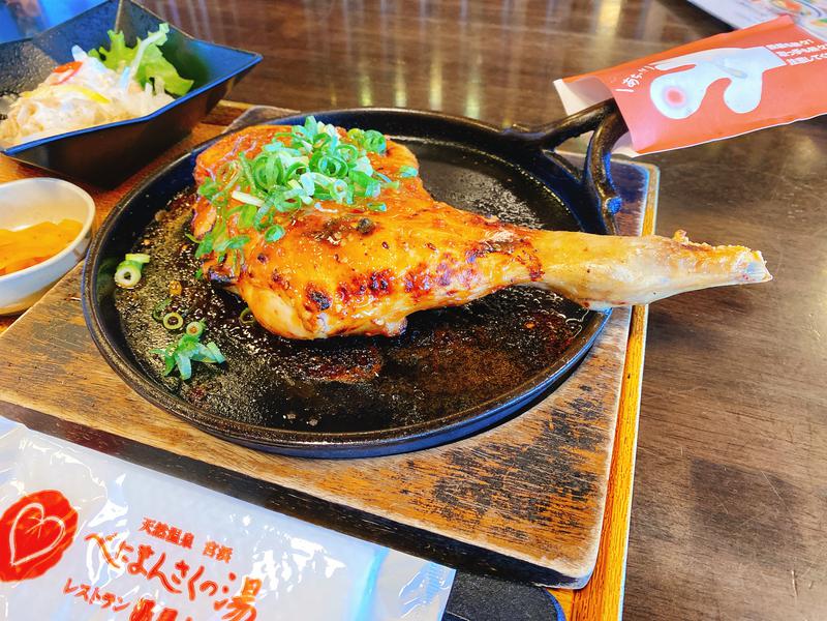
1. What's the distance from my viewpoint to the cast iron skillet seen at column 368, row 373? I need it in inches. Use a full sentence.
From the look of it, the cast iron skillet seen at column 368, row 373 is 10.0in from the camera.
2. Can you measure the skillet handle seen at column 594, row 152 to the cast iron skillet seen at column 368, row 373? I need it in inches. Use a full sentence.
distance from the skillet handle seen at column 594, row 152 to the cast iron skillet seen at column 368, row 373 is roughly 5.3in
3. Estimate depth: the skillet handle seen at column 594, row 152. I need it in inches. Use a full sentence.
The distance between the camera and the skillet handle seen at column 594, row 152 comes out to 11.3in.
